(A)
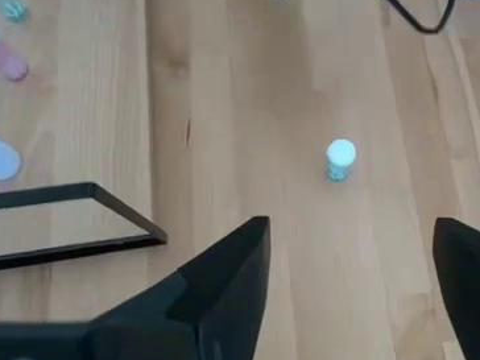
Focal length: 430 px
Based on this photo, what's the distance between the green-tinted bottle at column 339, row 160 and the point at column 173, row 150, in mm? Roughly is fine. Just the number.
189

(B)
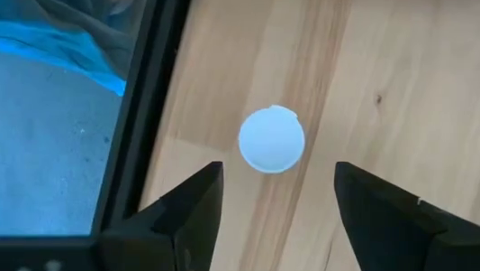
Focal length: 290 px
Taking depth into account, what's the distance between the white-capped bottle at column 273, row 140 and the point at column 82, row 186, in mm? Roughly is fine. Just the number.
1211

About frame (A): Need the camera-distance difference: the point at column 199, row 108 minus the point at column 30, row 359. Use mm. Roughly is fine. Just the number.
461

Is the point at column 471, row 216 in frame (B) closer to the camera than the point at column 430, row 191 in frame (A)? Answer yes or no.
yes

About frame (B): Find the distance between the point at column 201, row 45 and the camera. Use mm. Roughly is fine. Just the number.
182

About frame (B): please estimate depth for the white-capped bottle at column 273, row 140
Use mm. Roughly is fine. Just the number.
113

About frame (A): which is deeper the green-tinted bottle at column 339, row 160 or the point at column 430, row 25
point at column 430, row 25

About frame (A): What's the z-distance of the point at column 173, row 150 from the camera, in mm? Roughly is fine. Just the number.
486

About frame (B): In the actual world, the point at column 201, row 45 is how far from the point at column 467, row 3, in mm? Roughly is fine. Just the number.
156

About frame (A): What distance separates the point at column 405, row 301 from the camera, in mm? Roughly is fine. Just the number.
409

